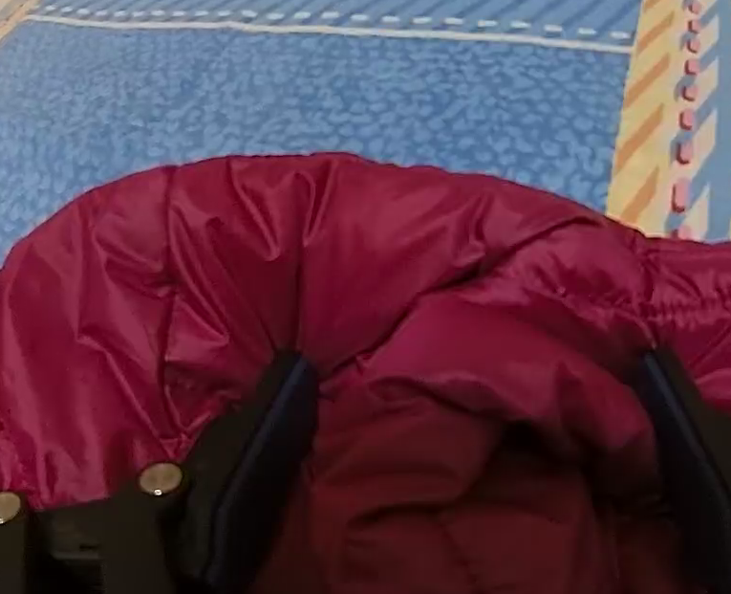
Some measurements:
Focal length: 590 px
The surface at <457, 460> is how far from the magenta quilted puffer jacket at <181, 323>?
5.6 centimeters
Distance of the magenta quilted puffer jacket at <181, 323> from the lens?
10.8 centimeters
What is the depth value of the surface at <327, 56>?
17.9 centimeters
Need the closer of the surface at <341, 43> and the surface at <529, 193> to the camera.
the surface at <529, 193>
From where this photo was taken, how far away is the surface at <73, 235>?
11.3 centimeters
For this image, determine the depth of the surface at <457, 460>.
8.8 centimeters
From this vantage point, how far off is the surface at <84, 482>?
9.5 centimeters
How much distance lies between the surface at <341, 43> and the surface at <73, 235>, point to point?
11.4 centimeters
